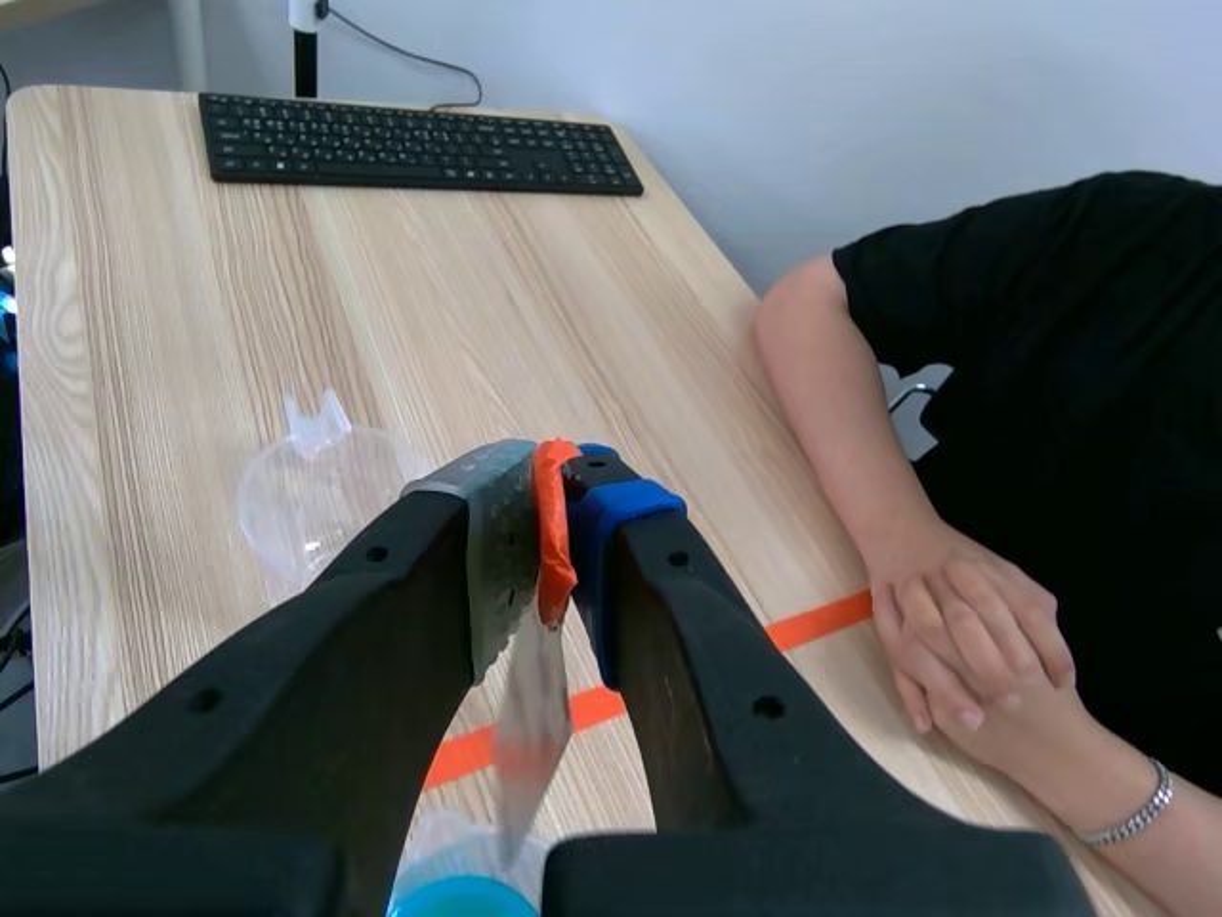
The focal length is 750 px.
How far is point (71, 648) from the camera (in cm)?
36.6
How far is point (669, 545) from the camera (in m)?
0.095
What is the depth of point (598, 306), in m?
0.665
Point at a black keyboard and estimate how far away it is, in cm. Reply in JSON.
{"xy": [260, 142], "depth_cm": 64.9}
